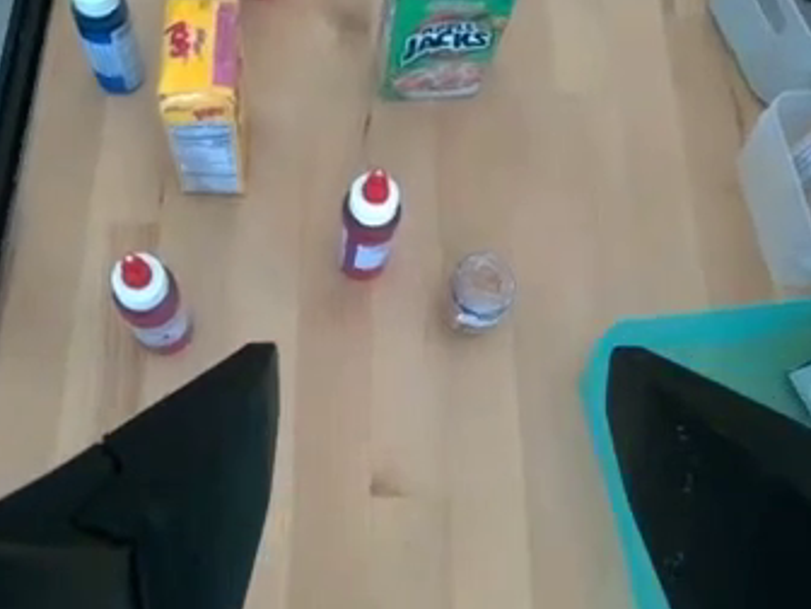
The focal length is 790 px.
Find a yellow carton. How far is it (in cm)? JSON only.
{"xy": [201, 37], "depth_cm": 43.0}
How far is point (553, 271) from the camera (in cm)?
53.6
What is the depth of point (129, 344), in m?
0.49
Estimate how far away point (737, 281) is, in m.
0.55
